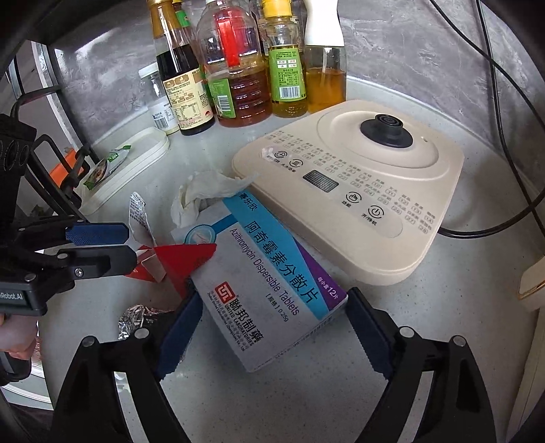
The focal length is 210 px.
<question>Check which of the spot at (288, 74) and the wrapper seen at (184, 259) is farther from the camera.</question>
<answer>Probably the spot at (288, 74).</answer>
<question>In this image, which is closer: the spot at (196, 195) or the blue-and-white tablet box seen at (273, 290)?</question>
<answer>The blue-and-white tablet box seen at (273, 290) sits closer.</answer>
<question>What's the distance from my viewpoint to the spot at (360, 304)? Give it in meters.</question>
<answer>Its depth is about 0.093 m.</answer>
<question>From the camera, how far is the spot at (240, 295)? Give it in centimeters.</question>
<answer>Close to 10.4 cm.</answer>
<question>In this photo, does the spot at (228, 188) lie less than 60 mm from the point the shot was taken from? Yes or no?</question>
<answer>no</answer>
